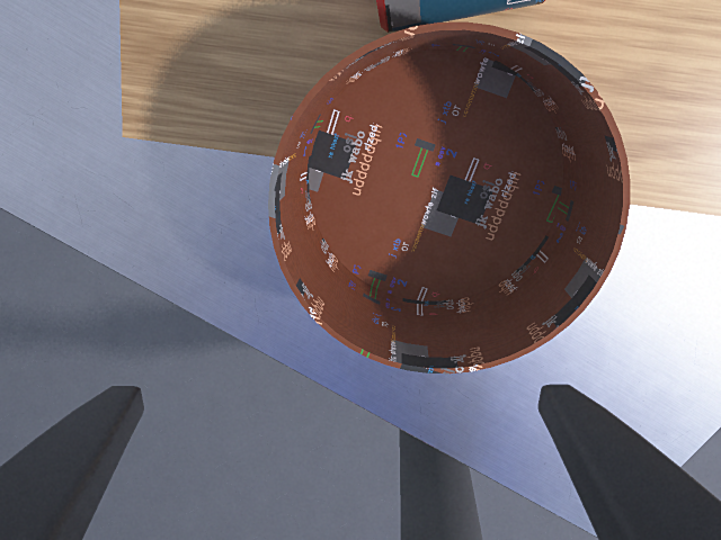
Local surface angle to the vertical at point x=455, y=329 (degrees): 3
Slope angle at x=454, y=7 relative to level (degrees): 59
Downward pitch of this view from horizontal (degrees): 70
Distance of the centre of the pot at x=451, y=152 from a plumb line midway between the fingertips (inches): 1.7
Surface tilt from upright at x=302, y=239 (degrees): 3
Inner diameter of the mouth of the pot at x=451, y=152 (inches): 8.2
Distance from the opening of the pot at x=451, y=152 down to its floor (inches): 4.1
